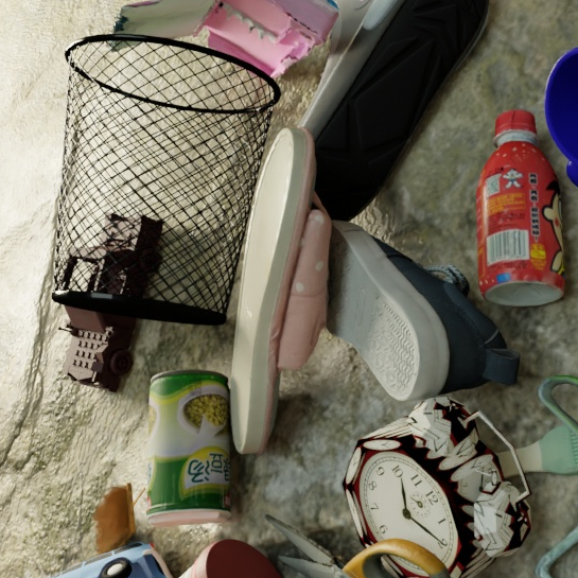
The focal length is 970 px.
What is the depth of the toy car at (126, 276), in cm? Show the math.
Opposite edges: (124, 216), (78, 383)
Real span parallel to the image plane ≈ 16.4 cm
Span in pixels = √((124 - 78)² + (383 - 216)²) = 173 px
Distance = focal length × real span / span in pixels = 970 × 16.4 / 173 = 92.0 cm
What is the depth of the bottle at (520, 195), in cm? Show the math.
Opposite edges: (514, 109), (523, 307)
Real span parallel to the image plane ≈ 14.1 cm
Span in pixels = √((523 - 514)² + (307 - 109)²) = 198 px
Distance = focal length × real span / span in pixels = 970 × 14.1 / 198 = 69.1 cm
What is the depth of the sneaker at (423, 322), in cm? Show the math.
Opposite edges: (334, 221), (488, 382)
Real span parallel to the image plane ≈ 16.3 cm
Span in pixels = √((488 - 334)² + (382 - 221)²) = 223 px
Distance = focal length × real span / span in pixels = 970 × 16.3 / 223 = 70.9 cm
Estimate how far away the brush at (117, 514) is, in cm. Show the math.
Opposite edges: (111, 487), (117, 548)
Real span parallel to the image plane ≈ 5.2 cm
Span in pixels = √((117 - 111)² + (548 - 487)²) = 61 px
Distance = focal length × real span / span in pixels = 970 × 5.2 / 61 = 82.7 cm
